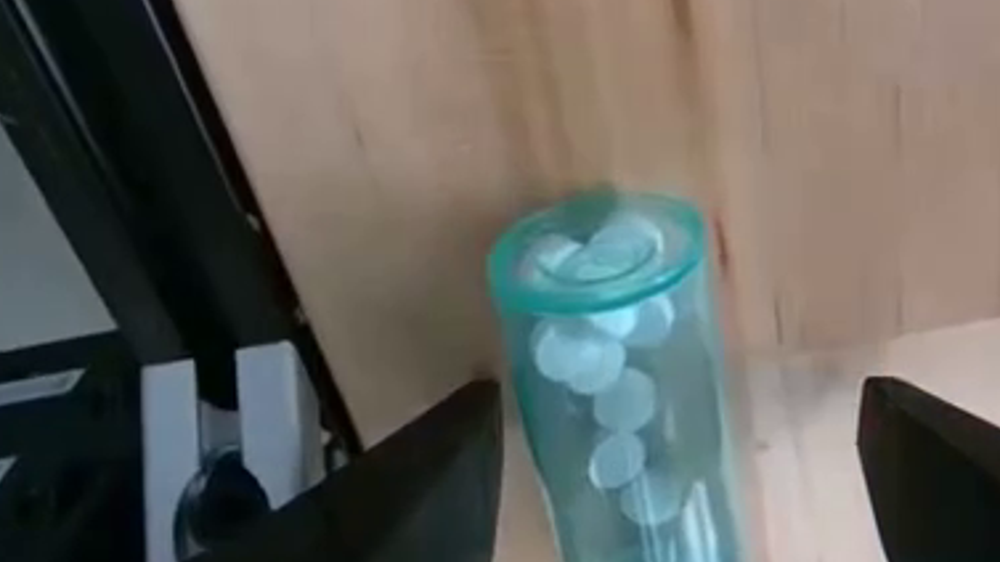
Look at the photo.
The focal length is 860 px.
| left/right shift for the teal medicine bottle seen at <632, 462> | 8 mm left. |
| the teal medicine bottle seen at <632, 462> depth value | 95 mm. |
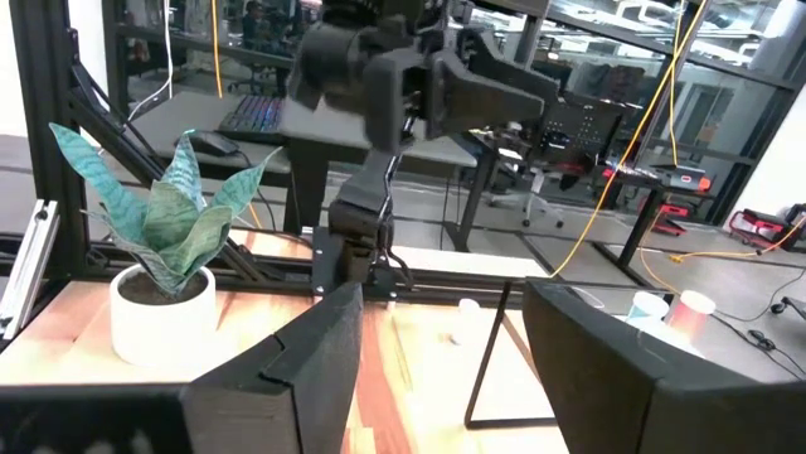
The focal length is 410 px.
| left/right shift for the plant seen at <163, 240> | 244 mm left. |
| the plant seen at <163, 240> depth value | 381 mm. |
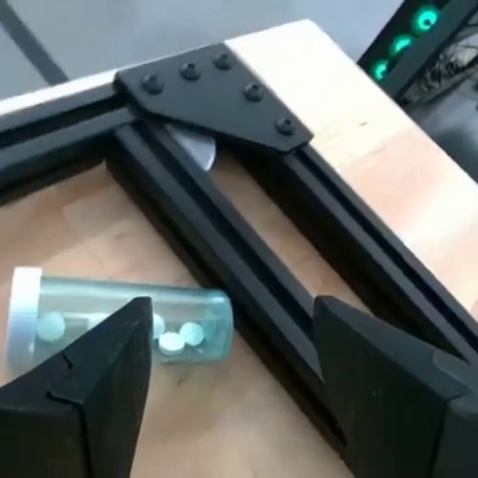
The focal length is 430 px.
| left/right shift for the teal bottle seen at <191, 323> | 13 mm left. |
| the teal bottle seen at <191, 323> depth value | 130 mm. |
